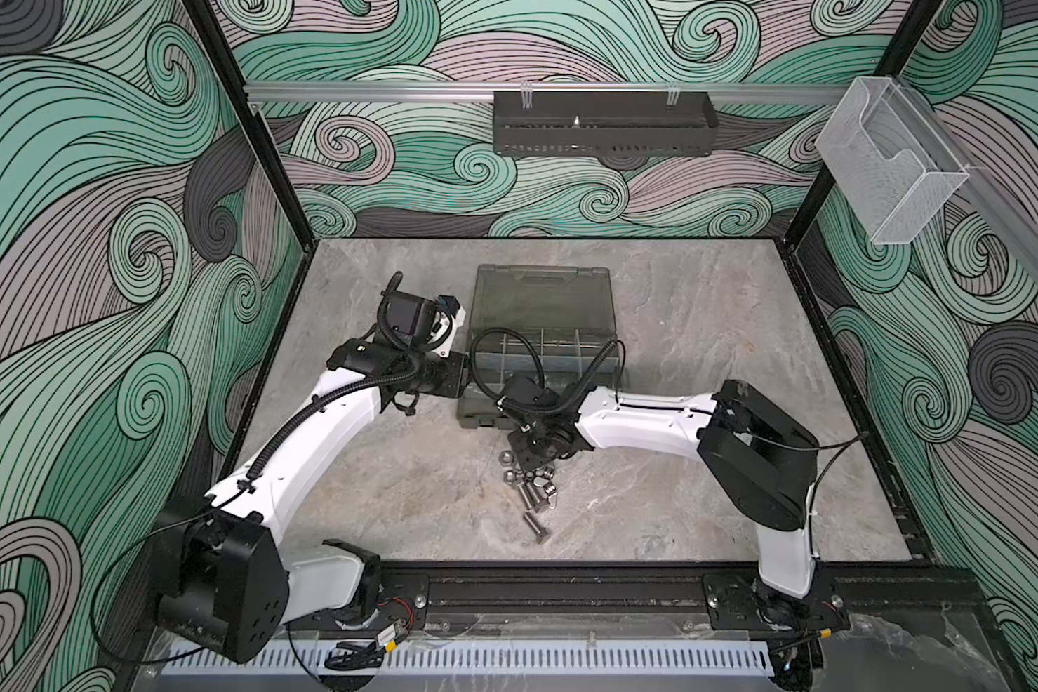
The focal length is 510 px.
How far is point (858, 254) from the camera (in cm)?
104.3
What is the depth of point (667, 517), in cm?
83.3
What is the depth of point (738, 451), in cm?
48.2
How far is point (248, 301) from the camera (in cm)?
103.2
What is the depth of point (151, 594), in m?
0.415
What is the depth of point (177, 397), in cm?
83.0
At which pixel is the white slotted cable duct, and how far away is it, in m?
(735, 658), 0.709 m
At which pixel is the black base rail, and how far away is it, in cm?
(876, 596), 75.4 cm
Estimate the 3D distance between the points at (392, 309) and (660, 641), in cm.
60.8
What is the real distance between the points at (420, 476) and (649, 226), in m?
0.770
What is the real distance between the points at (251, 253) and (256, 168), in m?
0.178
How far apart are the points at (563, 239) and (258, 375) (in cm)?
73.5
